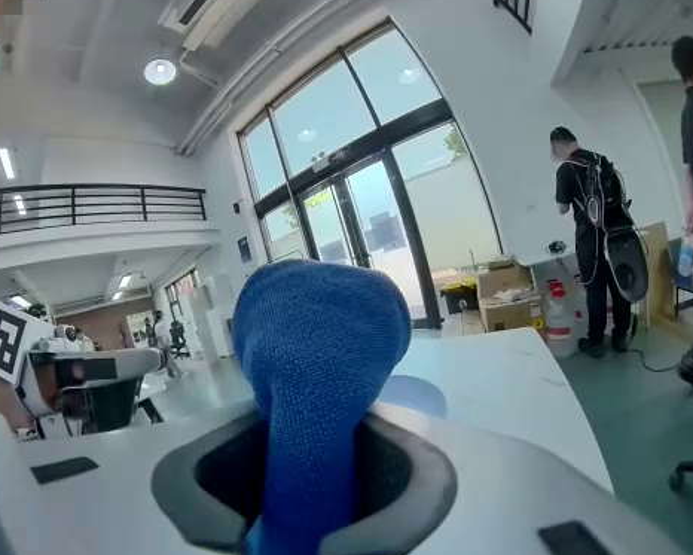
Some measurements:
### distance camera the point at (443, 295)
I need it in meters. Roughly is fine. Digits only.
2.5

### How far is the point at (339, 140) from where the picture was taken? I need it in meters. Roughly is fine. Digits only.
3.1

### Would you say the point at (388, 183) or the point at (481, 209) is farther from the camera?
point at (388, 183)

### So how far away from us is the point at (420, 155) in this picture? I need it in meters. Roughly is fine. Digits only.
2.7

